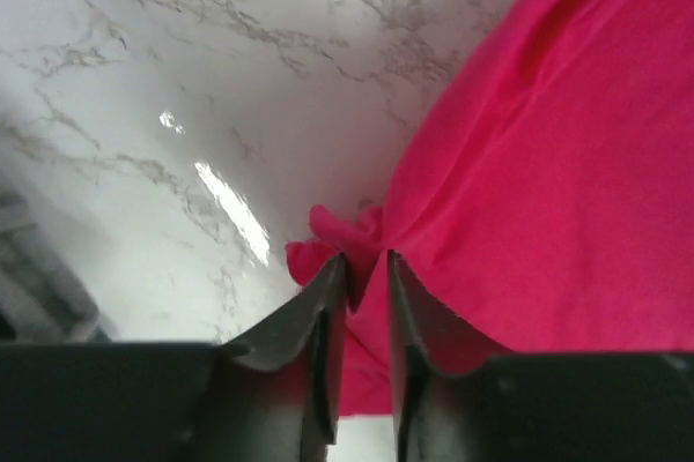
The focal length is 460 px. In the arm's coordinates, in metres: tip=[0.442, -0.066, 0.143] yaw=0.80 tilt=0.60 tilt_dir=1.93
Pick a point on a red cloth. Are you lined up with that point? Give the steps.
Red cloth: pixel (559, 203)
Spot straight below the gripper: (302, 163)
Error right in the image ≈ 0.159 m
Error up in the image ≈ -0.031 m
Image right, in the arm's axes = (cos(yaw), sin(yaw)) = (cos(0.80), sin(0.80)) = (0.697, 0.717)
Image up, in the arm's axes = (-sin(yaw), cos(yaw)) = (-0.717, 0.697)
Move = error right × image right + error up × image up = 0.159 × (0.697, 0.717) + (-0.031) × (-0.717, 0.697) = (0.133, 0.092) m
Target = tip + move = (0.442, -0.066) + (0.133, 0.092) = (0.575, 0.026) m
Distance to move = √(0.133² + 0.092²) = 0.162 m
Lined up (within 0.02 m)? 0.162 ≥ 0.02, so no
